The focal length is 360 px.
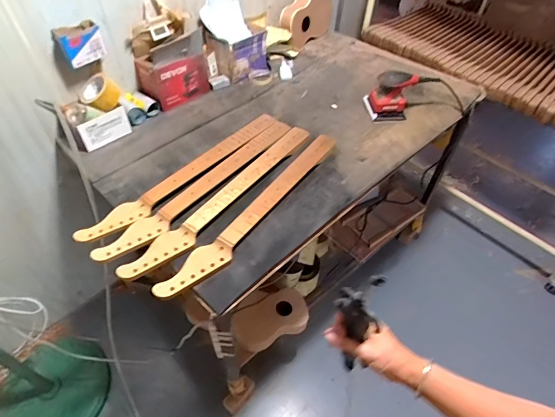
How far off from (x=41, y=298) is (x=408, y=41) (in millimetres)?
1847

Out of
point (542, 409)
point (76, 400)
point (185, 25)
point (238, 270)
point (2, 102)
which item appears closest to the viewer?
point (542, 409)

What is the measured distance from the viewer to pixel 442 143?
1334mm

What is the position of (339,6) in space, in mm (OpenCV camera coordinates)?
(262, -857, 1546)

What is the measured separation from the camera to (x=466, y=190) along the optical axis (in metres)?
2.219

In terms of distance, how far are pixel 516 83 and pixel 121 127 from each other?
1.667m

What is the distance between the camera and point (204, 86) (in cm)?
121.6

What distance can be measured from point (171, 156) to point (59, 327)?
89.4cm

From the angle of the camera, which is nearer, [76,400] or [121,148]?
[121,148]

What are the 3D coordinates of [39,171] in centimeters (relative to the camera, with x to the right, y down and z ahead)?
(-76.2, -11.7, 109.7)

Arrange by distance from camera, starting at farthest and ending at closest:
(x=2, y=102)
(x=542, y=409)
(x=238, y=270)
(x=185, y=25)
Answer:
(x=185, y=25) > (x=2, y=102) > (x=238, y=270) > (x=542, y=409)

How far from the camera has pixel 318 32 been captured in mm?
1415

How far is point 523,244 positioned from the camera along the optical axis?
1.832 m

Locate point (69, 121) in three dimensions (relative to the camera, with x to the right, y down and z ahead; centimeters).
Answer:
(-58.4, -24.4, 96.9)

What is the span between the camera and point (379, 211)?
1.598 metres

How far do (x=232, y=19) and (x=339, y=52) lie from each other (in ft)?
1.448

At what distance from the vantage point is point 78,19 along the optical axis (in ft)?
3.022

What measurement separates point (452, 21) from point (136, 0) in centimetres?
133.9

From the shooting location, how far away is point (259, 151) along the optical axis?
39.56 inches

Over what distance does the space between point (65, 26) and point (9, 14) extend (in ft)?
0.421

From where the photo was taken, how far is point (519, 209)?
219.3 cm

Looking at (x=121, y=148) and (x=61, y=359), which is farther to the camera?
(x=61, y=359)

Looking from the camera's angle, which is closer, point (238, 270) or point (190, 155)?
point (238, 270)
